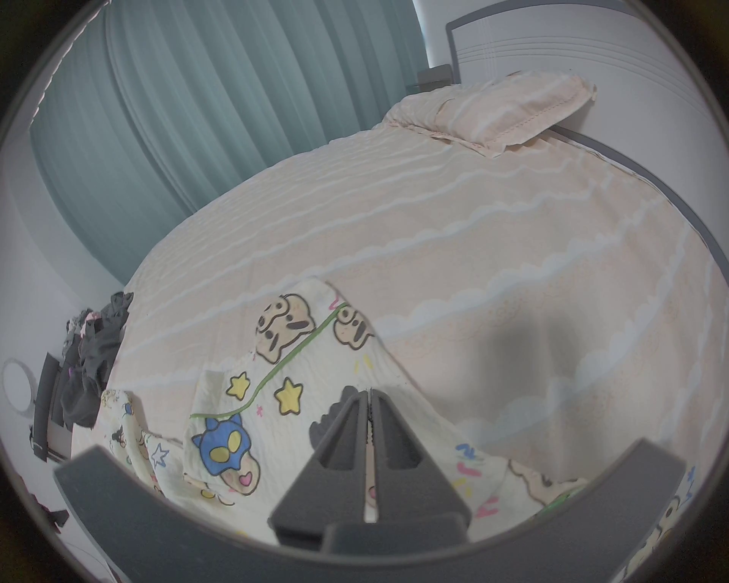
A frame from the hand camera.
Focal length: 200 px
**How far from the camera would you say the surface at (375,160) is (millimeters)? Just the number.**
356

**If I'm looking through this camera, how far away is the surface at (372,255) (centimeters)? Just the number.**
17.4

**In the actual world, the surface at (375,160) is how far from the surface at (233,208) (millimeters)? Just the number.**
432

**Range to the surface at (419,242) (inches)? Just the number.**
6.5

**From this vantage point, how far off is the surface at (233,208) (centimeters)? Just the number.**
49.0

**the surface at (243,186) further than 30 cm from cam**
yes

